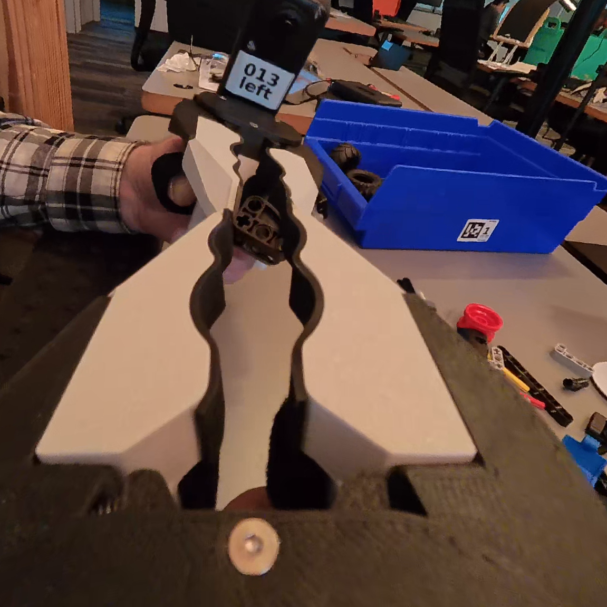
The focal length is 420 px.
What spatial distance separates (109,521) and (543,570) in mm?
52

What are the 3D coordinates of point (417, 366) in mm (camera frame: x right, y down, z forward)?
(20, 11, 82)

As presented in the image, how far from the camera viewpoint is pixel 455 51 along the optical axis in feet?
8.078

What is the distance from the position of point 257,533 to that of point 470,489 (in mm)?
31

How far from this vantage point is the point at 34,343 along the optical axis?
25.0 centimetres

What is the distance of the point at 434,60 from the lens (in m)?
2.719

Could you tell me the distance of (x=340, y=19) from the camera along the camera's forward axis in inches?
67.00

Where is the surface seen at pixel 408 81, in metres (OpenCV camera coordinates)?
(0.298, -0.647, 1.192)

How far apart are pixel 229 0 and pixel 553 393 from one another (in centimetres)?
108.3

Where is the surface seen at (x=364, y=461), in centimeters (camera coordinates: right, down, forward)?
(0.9, 2.4, 7.1)

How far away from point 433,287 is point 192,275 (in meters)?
0.376

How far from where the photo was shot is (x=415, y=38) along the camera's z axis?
3.887 m

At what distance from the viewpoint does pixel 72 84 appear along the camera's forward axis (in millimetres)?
2821

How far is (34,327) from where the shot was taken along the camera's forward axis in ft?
0.849

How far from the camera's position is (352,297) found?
0.316 feet

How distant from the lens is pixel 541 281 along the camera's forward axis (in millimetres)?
498

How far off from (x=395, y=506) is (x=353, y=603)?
20 millimetres
